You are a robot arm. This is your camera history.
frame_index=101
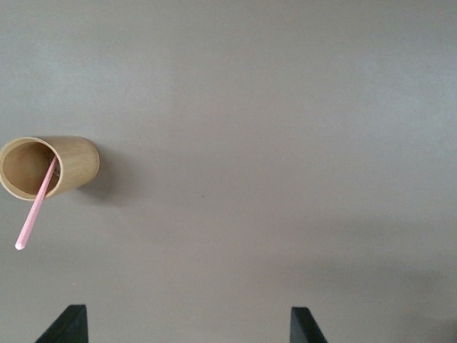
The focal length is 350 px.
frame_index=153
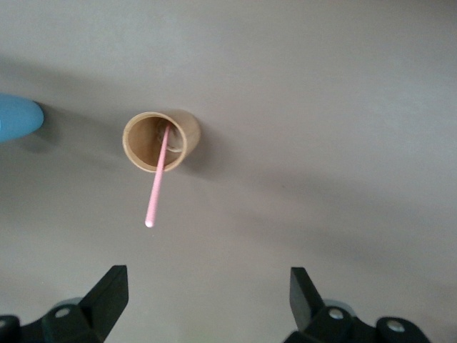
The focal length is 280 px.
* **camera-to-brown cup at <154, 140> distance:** 45 cm.
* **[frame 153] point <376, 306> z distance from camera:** 55 cm.
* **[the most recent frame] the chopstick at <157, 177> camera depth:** 35 cm.
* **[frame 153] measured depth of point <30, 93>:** 47 cm.
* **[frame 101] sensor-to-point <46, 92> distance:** 52 cm.
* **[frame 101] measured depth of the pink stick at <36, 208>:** 39 cm.
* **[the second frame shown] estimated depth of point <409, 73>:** 44 cm.
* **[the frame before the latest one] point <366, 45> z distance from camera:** 52 cm.
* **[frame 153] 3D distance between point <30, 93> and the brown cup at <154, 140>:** 24 cm.
